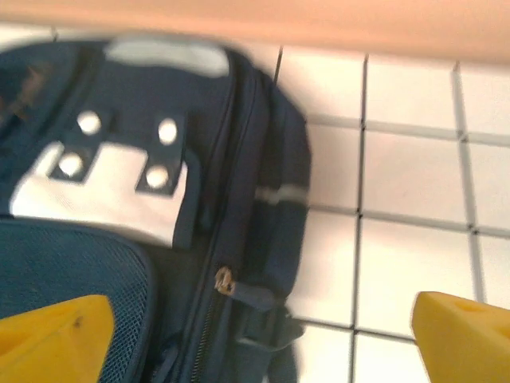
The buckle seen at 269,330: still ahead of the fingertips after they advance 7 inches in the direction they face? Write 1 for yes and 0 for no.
0
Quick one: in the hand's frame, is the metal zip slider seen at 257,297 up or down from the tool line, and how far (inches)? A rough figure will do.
down by 3 inches
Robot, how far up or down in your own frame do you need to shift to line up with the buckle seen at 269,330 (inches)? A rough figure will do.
down by 4 inches
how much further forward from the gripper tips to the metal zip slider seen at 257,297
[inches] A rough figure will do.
3 inches
